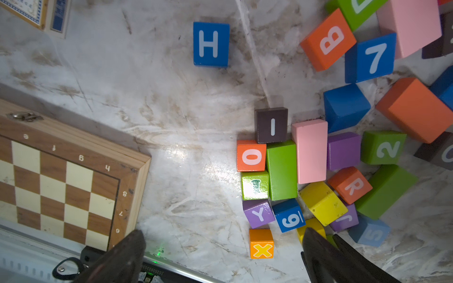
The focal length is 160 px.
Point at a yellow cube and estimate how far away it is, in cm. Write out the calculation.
Position in the image: (324, 204)
Edge pixels: (311, 211), (334, 193)
Size in the image = sqrt((334 - 311)^2 + (211 - 193)^2) = 29 px
Physical size: about 2.8 cm
Depth = focal length * physical size / size in the image = 160 * 2.8 / 29 = 15.4 cm
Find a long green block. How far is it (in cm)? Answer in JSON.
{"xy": [392, 180], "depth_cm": 16.6}
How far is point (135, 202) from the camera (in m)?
0.177
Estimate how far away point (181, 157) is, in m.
0.180
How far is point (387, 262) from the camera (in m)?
0.222
